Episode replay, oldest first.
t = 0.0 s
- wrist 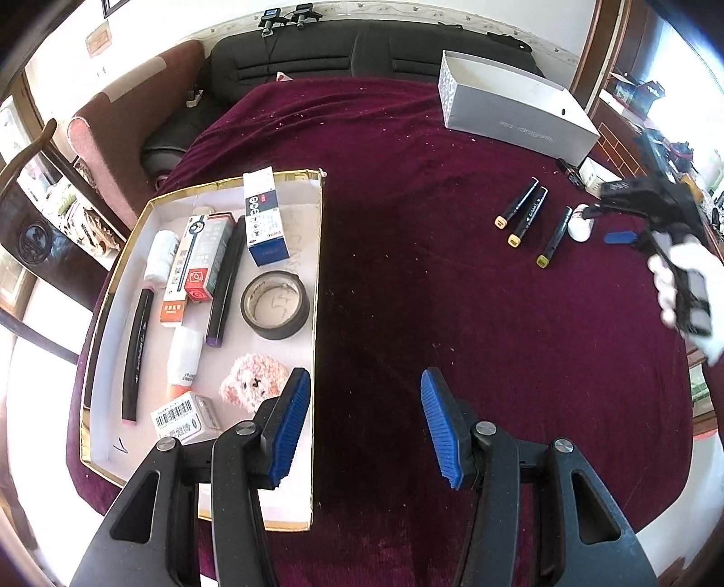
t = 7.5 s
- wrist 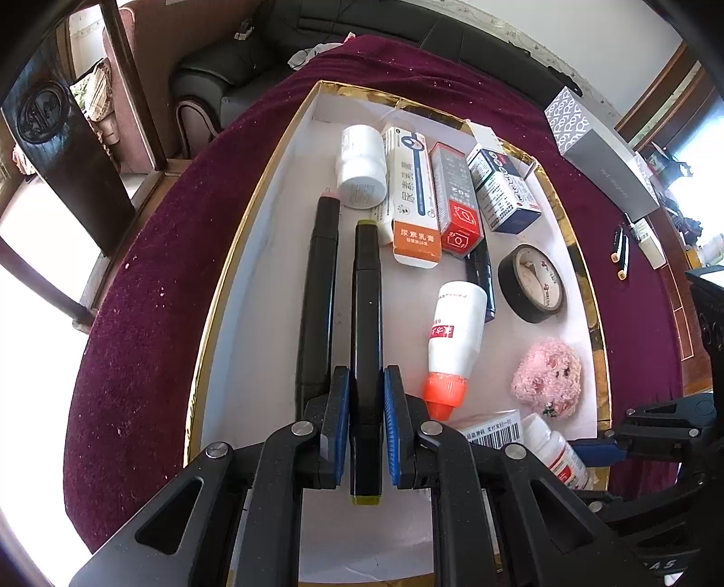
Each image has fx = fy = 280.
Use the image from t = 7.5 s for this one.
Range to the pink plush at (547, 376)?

Measured from the camera, the pink plush at (547, 376) is 13.1 centimeters away.

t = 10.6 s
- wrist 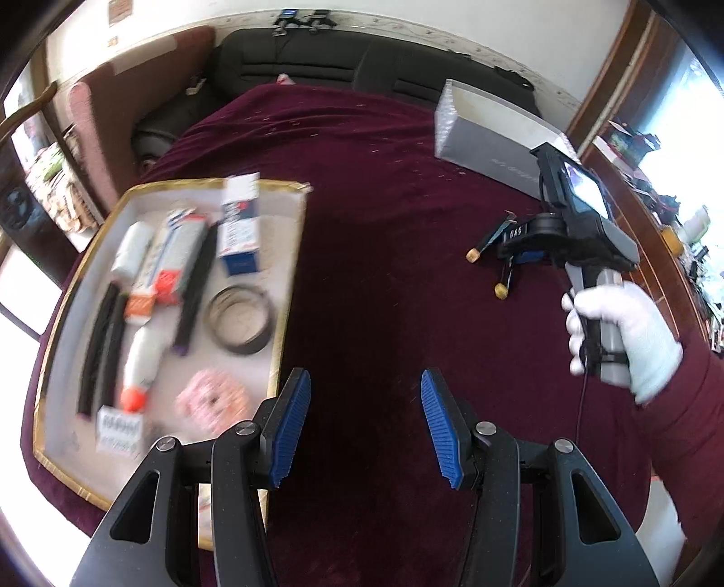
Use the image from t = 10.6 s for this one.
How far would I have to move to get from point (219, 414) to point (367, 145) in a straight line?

Measured in 3D, the distance from point (219, 414) to point (367, 145) is 40.2 centimeters.

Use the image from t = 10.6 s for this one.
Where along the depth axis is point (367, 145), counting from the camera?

The camera's distance to point (367, 145) comes out to 37.6 centimeters.

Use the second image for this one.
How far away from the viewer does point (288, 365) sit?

The camera's distance to point (288, 365) comes out to 12.1 centimeters.

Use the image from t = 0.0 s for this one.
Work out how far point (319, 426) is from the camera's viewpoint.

The range from the camera to point (319, 426) is 19.1 centimeters.

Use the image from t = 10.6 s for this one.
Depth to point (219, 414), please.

The distance between the lens and point (219, 414) is 15.0 centimeters.

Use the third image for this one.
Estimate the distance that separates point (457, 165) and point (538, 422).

Measured in 3D, the distance from point (457, 165) to point (538, 422) is 39.8 centimeters.

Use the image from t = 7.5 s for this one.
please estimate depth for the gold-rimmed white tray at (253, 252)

The gold-rimmed white tray at (253, 252) has a depth from the camera of 12.6 centimeters.

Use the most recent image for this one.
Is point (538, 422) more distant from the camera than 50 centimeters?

No.

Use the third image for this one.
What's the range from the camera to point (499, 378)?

In camera coordinates, point (499, 378) has a depth of 22.9 centimeters.

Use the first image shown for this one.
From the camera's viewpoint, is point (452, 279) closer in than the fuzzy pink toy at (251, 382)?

No.

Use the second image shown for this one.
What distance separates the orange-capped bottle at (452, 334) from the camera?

From the lens, the orange-capped bottle at (452, 334) is about 12.7 centimeters away.

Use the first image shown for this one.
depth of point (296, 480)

Relative to the camera, point (296, 480) sits at a depth of 17.0 centimeters.

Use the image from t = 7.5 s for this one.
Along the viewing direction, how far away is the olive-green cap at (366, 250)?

Measured from the camera, the olive-green cap at (366, 250) is 14.2 centimeters away.

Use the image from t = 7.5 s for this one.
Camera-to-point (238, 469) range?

The distance from the camera to point (238, 469) is 6.3 centimeters.

